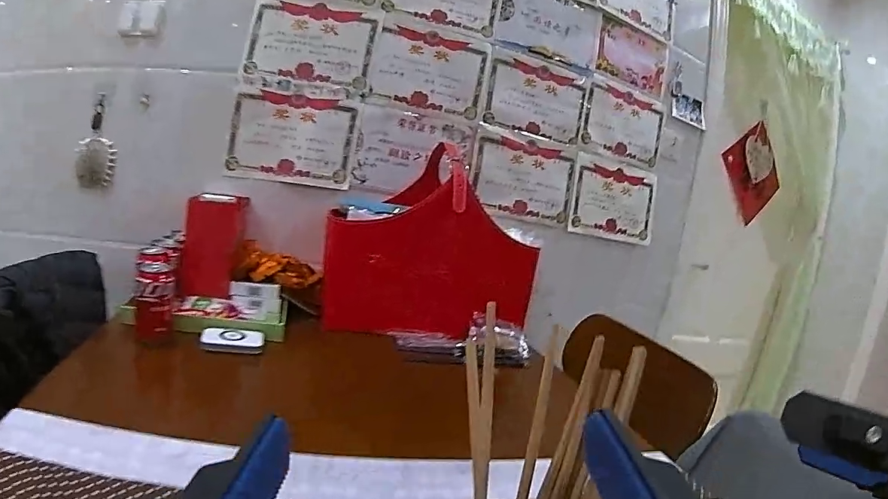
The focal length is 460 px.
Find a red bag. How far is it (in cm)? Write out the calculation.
Location: (428, 267)
Opposite edges: (326, 232), (524, 244)
Size in pixels = √((524 - 326)² + (244 - 232)²) = 198 px
Real size ≈ 37.6 cm
Depth = focal length × real size / size in pixels = 460 × 37.6 / 198 = 87.4 cm
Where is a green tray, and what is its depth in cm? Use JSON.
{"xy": [190, 325], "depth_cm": 68.0}
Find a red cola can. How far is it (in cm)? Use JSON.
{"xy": [156, 278], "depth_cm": 60.6}
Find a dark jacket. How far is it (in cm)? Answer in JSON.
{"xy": [60, 314], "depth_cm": 55.4}
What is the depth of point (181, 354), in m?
0.60
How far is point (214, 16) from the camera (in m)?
0.78
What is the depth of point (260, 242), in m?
0.95
